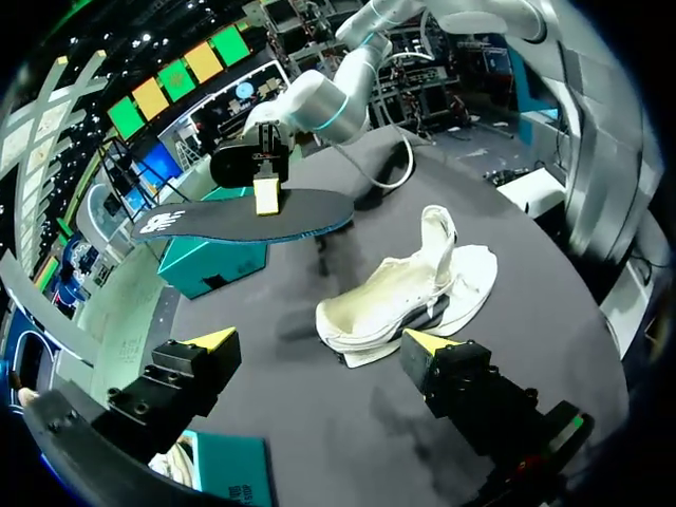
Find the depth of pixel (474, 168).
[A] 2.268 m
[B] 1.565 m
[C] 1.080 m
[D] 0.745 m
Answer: [B]
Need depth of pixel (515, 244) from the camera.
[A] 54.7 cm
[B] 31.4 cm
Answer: [B]
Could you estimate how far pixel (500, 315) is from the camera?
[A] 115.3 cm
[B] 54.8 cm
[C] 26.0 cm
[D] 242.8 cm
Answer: [C]
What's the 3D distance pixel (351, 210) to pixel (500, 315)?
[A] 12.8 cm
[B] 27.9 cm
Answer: [B]
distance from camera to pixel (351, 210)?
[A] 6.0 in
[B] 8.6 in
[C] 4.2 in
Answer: [B]
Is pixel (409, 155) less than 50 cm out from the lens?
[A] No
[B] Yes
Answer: [A]
